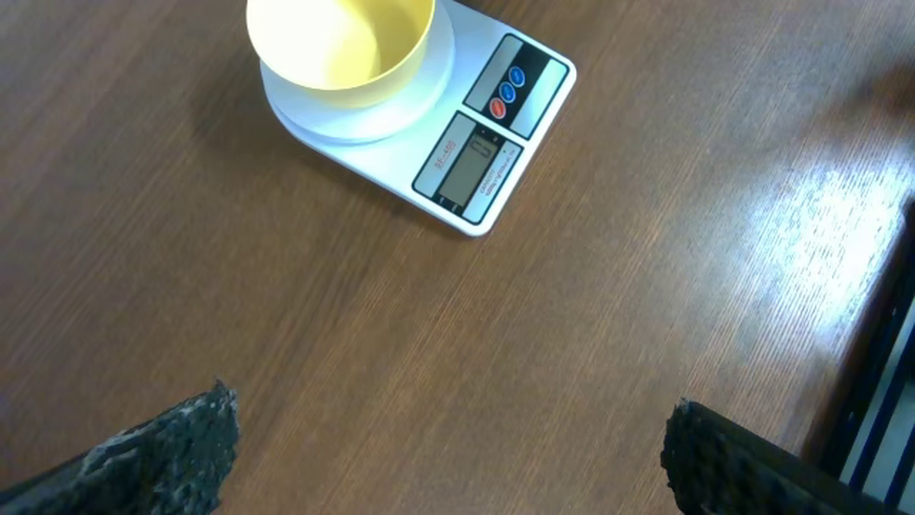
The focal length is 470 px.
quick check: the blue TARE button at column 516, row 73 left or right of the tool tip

Right.

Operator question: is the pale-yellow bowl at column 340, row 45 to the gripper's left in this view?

Yes.

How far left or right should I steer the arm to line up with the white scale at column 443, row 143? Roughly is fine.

Left: 10 mm.

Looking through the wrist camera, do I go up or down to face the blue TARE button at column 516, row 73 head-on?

Up.

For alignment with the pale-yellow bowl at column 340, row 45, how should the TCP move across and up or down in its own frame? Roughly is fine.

Left: 83 mm and up: 64 mm.

